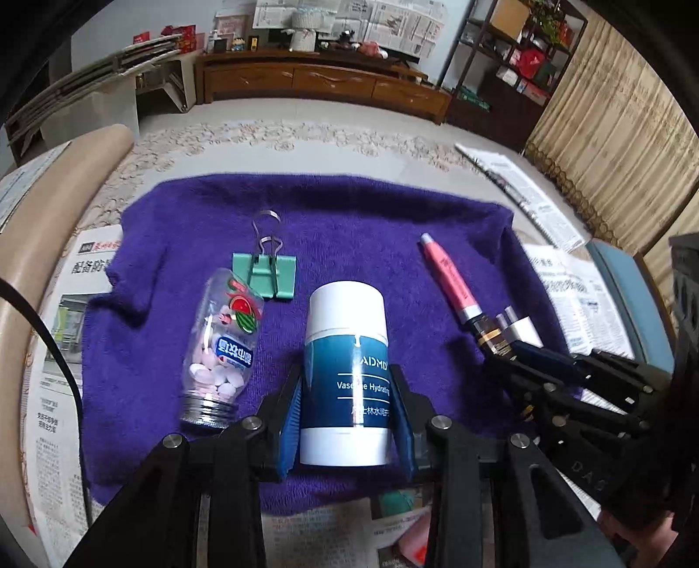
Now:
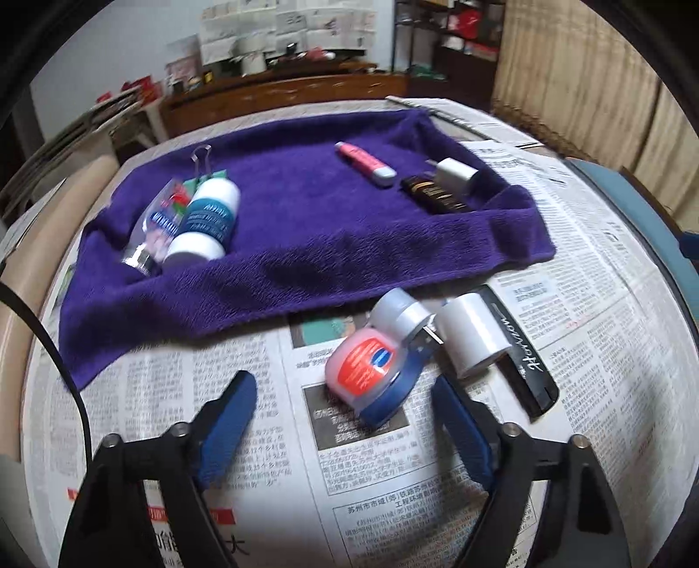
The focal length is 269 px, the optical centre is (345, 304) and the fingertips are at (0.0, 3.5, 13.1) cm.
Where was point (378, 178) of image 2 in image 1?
[464, 316]
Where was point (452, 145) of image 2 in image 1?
[536, 283]
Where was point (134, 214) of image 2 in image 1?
[156, 270]
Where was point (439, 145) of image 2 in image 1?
[523, 275]
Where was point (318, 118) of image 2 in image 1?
[407, 191]
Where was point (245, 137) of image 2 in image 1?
[319, 189]
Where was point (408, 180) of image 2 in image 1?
[482, 318]
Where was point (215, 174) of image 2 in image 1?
[281, 259]
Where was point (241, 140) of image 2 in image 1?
[313, 191]
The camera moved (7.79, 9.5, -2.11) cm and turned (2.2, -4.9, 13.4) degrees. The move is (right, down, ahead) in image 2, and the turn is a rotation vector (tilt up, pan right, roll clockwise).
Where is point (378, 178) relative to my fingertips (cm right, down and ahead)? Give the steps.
Match in image 1: (464, 316)
Lens distortion: too large to triangulate
Depth ≈ 19.7 cm
Right of the camera ≈ 2.7 cm
Down from the camera ≈ -10.1 cm
Offset = (right, down, depth) − fingertips = (2.7, -10.1, 19.7) − (0.0, 3.5, 13.1) = (2.7, -13.6, 6.6) cm
If I closed now, would that point be between the fingertips? no
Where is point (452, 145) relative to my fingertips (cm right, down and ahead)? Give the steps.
Match in image 1: (536, 283)
Lens distortion: too large to triangulate
Depth ≈ 20.3 cm
Right of the camera ≈ 10.0 cm
Down from the camera ≈ -14.7 cm
Offset = (right, down, depth) − fingertips = (10.0, -14.7, 20.3) − (0.0, 3.5, 13.1) = (10.0, -18.2, 7.2) cm
If I closed now, would that point be between the fingertips? no
